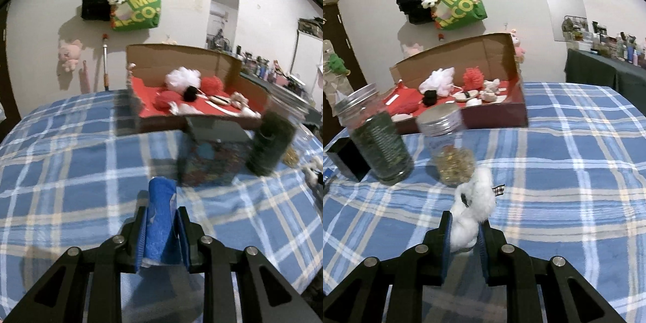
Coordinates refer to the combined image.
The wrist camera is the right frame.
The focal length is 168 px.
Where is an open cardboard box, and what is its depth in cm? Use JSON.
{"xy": [491, 117], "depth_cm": 22.3}
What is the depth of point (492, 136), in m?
0.222
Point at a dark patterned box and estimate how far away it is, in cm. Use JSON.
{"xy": [348, 159], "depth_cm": 22.0}
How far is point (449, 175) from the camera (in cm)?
17.3
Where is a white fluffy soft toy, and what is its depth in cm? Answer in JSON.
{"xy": [475, 201], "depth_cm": 11.4}
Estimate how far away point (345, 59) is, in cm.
104.5
